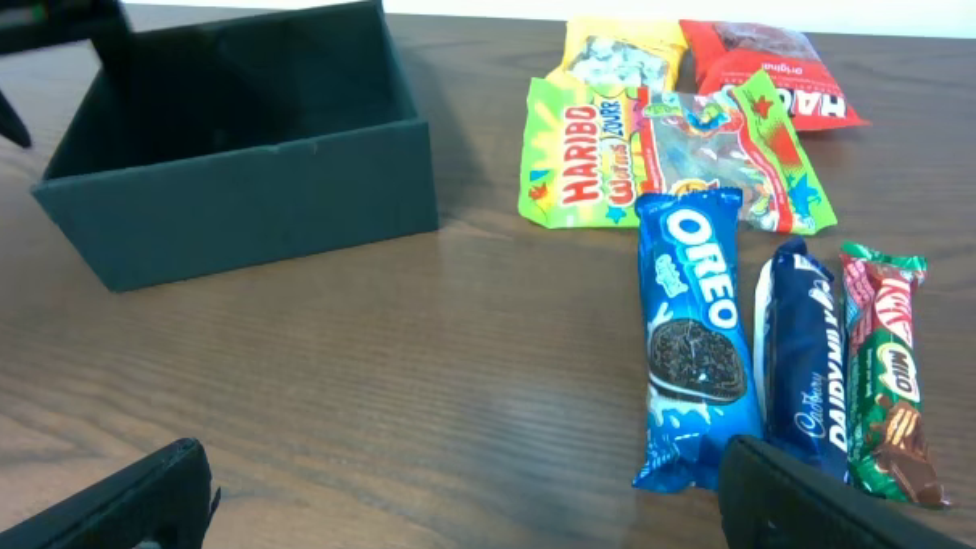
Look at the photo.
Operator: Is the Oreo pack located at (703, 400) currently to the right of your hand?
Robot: Yes.
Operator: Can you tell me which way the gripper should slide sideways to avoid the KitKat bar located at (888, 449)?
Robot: Left.
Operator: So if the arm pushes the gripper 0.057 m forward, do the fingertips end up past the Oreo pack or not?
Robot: No.
